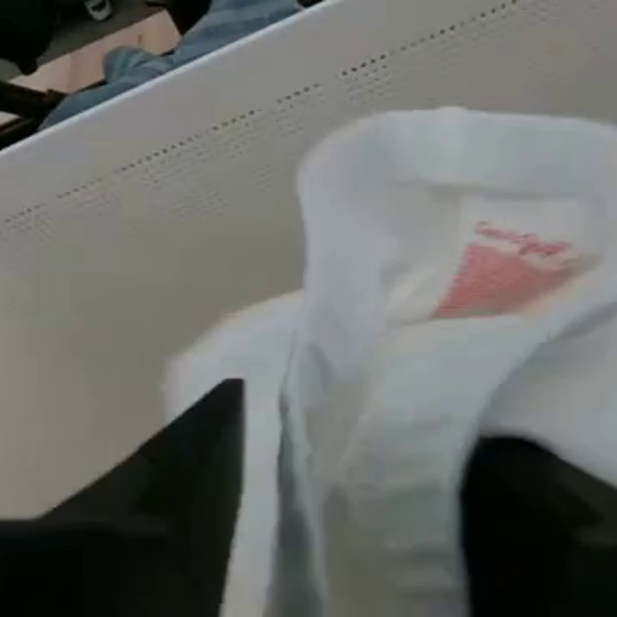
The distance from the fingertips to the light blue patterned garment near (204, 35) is 0.36 meters.
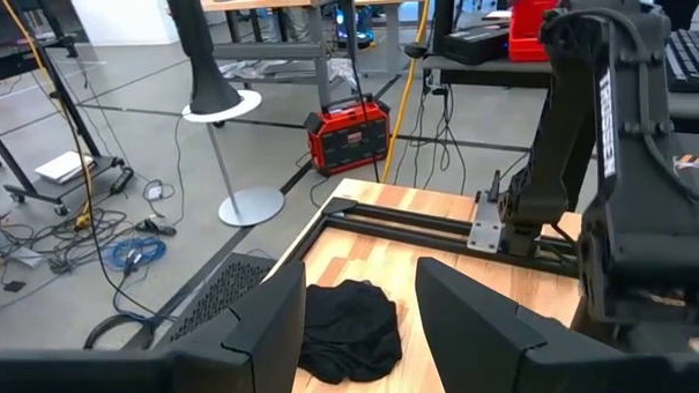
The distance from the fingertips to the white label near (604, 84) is 0.32 meters.
